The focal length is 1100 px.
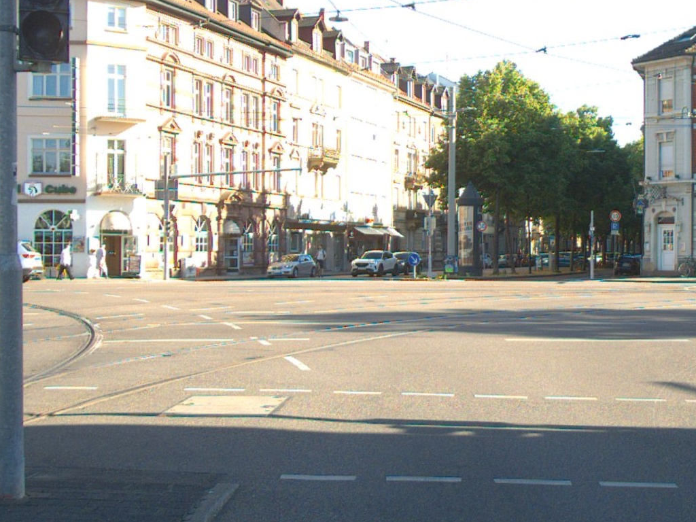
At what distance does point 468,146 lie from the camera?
224 ft

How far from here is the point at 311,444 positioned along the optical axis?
27.0ft

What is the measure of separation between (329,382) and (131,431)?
3392 millimetres

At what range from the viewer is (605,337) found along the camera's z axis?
17.1 meters

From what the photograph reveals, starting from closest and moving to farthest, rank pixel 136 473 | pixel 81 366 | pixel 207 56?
pixel 136 473
pixel 81 366
pixel 207 56

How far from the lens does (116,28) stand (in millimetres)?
59354

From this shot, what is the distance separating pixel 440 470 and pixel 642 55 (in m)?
55.0

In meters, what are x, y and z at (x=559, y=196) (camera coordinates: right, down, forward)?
(14.41, -4.17, 73.85)

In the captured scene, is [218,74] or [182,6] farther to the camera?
[218,74]

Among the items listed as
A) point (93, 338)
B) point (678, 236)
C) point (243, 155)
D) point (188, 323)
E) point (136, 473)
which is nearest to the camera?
point (136, 473)

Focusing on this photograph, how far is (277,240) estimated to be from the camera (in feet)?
252

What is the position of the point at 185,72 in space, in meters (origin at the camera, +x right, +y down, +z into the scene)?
(-9.27, -10.35, 64.31)

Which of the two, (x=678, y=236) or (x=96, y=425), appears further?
(x=678, y=236)

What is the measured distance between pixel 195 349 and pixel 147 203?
4634cm

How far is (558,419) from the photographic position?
370 inches

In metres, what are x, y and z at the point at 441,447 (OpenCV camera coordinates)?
(0.68, 1.29, 7.99)

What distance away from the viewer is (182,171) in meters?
64.1

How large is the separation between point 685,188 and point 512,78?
53.4ft

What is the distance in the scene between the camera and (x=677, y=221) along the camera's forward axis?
5636 centimetres

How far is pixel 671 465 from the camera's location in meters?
7.49

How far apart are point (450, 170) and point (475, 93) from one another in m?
9.41

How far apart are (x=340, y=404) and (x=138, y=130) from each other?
5177 centimetres
